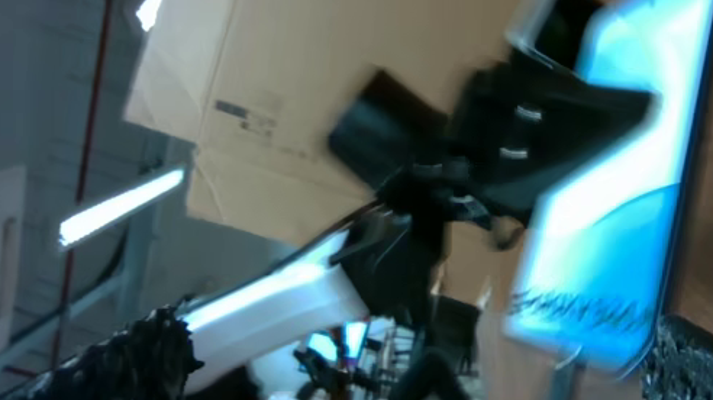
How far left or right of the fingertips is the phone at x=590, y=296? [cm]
Right: 5.7 cm

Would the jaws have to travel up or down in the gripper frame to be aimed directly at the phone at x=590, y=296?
Down

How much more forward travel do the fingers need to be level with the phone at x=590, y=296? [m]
0.057 m

